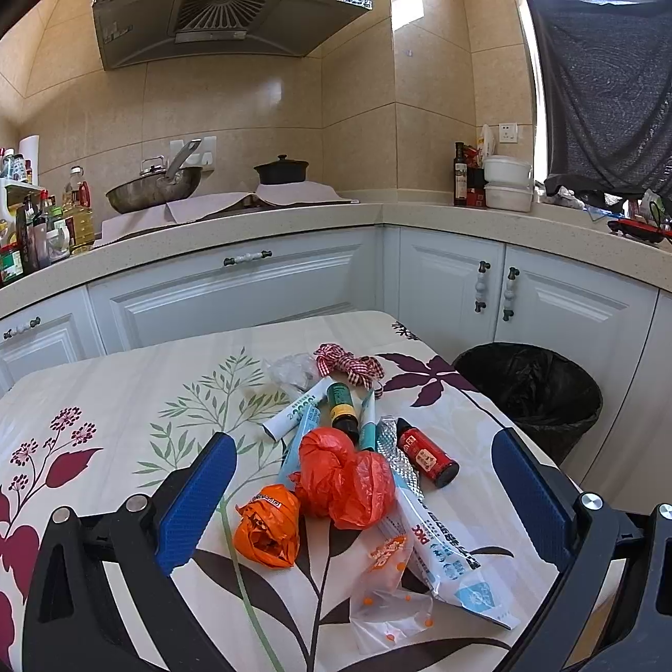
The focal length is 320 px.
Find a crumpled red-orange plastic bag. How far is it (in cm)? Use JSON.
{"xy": [344, 481], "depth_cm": 18.0}
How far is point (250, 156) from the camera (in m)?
1.049
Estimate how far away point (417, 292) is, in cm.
86.2
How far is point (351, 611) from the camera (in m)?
0.114
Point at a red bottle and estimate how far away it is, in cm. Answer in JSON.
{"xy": [426, 453], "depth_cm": 22.5}
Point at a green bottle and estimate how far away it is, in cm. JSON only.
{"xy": [342, 409], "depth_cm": 27.6}
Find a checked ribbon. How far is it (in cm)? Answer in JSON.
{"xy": [349, 365], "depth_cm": 35.2}
